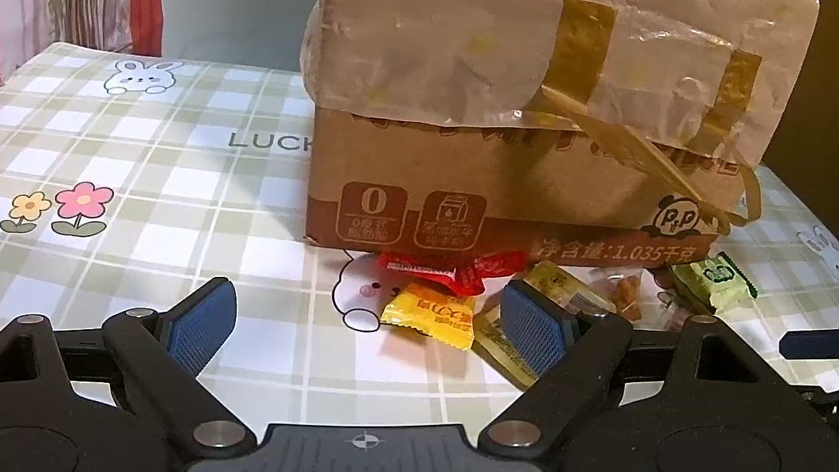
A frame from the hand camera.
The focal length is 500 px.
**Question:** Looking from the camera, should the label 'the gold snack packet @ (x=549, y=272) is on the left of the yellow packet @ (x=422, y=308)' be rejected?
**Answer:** Yes.

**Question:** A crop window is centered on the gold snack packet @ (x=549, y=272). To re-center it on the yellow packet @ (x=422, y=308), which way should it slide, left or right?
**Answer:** Left.

